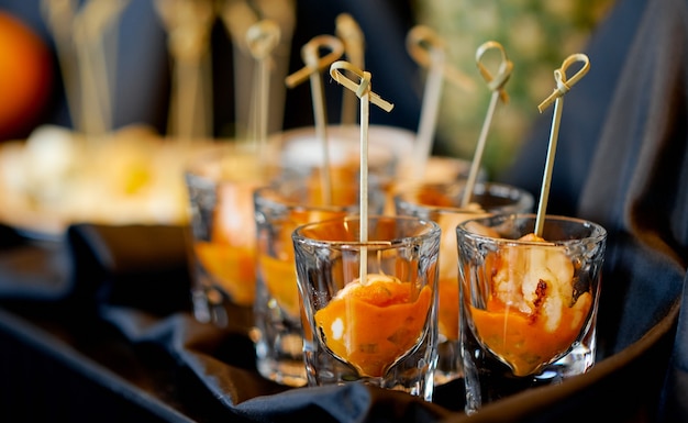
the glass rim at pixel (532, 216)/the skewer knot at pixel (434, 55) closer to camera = the glass rim
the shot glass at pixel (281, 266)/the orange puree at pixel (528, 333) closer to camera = the orange puree
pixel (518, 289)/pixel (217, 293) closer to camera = pixel (518, 289)
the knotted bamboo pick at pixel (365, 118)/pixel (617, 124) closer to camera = the knotted bamboo pick at pixel (365, 118)
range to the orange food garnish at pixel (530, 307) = 14.7in
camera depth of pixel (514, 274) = 14.7in
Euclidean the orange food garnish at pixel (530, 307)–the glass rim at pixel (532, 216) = 1.7in
